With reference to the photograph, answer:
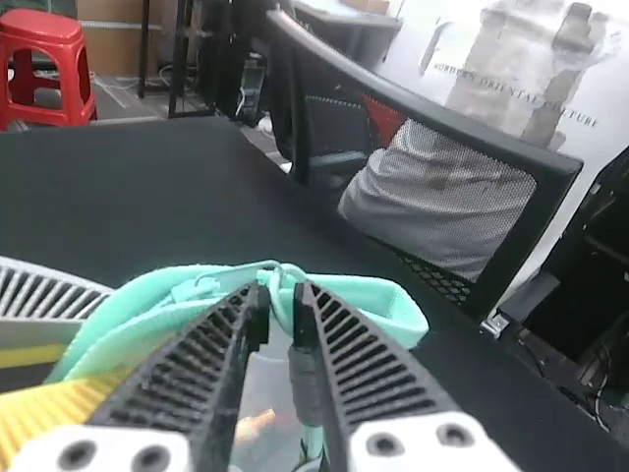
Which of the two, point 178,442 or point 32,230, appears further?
point 32,230

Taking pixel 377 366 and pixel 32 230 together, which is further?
pixel 32 230

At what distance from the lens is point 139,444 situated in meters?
0.072

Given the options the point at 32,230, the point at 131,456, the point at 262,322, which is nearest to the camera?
the point at 131,456

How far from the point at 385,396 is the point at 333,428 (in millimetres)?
11

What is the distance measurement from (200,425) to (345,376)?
0.094 ft

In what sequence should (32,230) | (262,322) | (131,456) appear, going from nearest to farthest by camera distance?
(131,456) → (262,322) → (32,230)

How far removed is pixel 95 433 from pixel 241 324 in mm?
37

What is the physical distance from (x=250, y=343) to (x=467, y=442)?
0.186 feet

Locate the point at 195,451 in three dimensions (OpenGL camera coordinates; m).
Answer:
(-0.018, -0.036, -0.073)

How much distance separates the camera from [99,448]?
0.229 ft

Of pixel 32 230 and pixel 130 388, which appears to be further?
pixel 32 230

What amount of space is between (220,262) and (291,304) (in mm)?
366

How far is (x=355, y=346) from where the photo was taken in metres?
0.095

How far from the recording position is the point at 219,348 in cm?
9.7

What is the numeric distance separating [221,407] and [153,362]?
0.055 feet

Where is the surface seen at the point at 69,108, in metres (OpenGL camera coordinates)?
(-0.774, 0.395, -1.457)

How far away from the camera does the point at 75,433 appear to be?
7.3 centimetres

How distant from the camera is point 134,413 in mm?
80

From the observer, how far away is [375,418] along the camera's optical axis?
7.9 cm

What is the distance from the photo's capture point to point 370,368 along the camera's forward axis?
0.090m

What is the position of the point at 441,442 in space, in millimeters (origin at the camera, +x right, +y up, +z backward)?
(21, -34, -71)

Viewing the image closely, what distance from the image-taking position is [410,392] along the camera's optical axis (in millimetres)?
84
